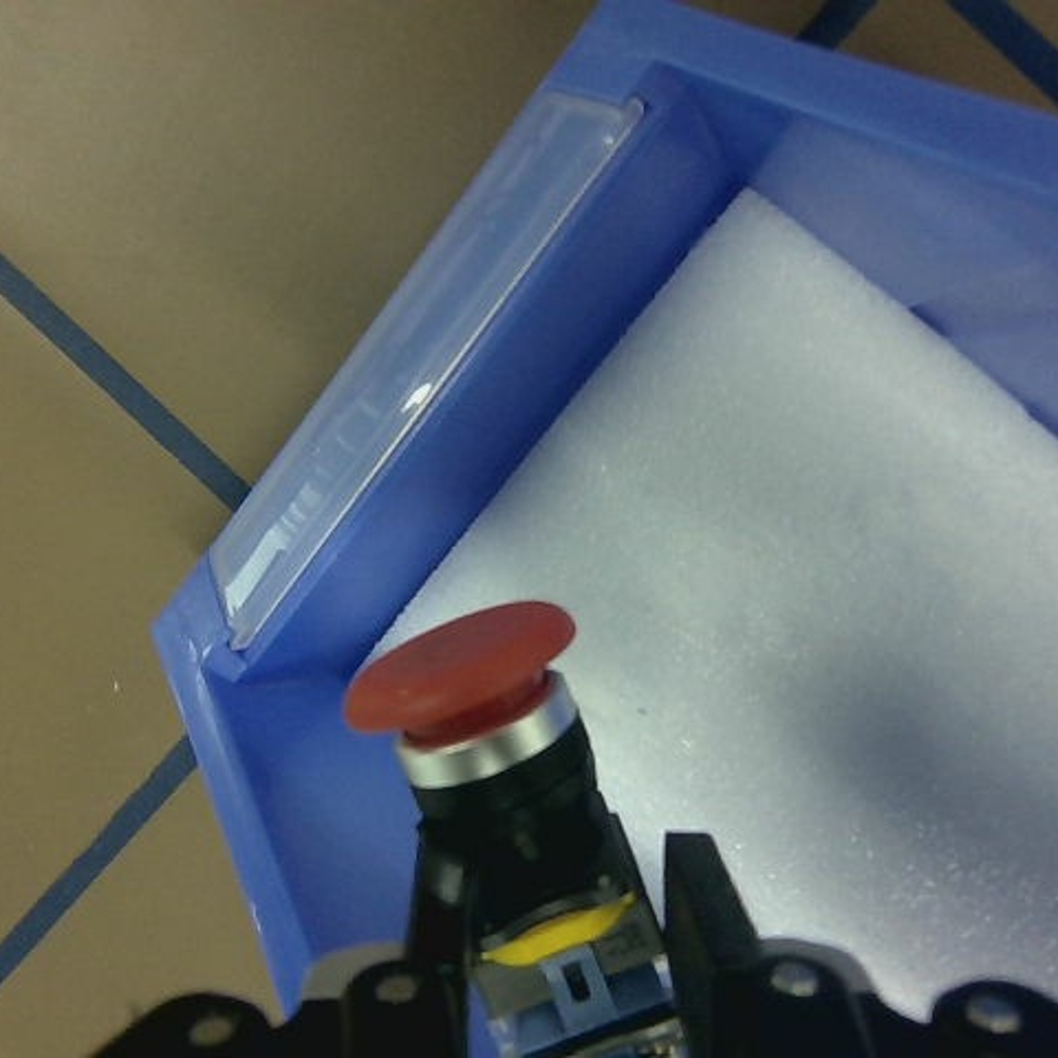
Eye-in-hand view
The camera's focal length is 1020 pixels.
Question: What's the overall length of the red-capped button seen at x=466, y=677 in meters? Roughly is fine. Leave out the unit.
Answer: 0.04

